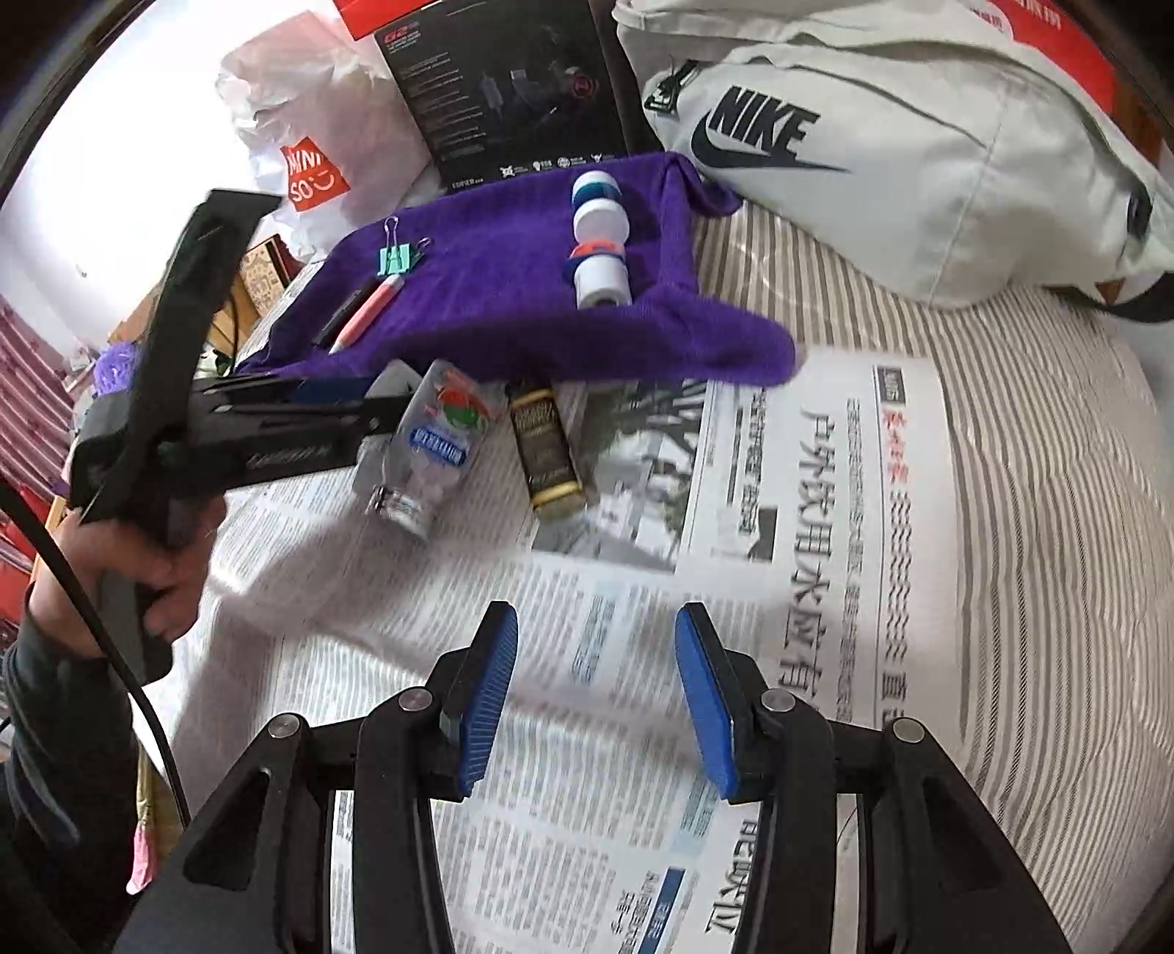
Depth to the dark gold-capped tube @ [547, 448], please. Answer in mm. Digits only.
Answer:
196
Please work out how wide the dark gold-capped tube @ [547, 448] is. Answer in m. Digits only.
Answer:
0.023
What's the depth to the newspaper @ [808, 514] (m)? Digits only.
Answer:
0.162
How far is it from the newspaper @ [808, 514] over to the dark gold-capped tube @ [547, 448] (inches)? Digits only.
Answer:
4.4
